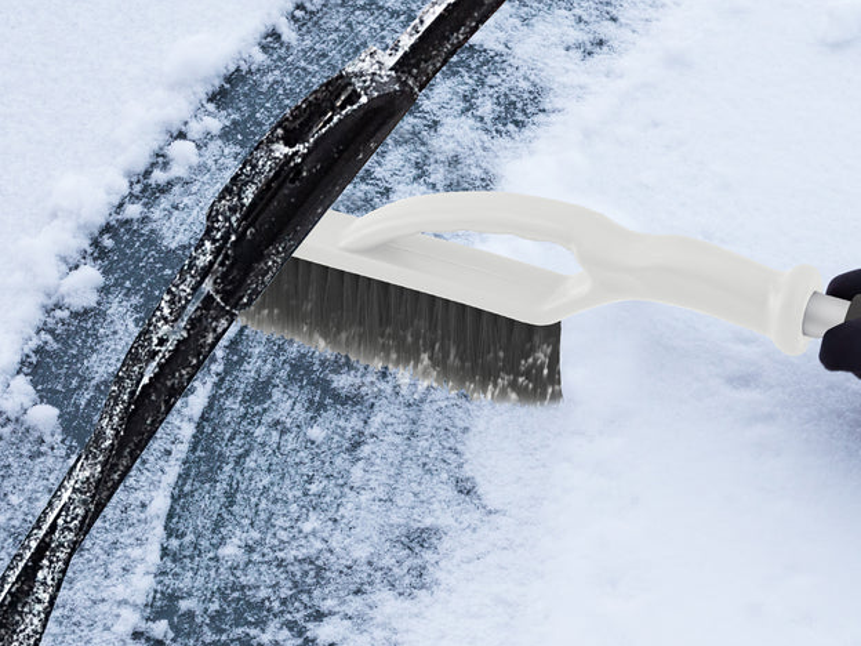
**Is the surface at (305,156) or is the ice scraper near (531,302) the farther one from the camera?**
ice scraper near (531,302)

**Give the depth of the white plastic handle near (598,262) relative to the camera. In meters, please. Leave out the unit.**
0.772

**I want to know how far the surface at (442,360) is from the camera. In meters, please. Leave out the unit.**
0.788

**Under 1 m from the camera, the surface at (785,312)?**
yes

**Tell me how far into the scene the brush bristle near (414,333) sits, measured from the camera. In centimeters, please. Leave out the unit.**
79.0

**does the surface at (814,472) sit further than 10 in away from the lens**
yes

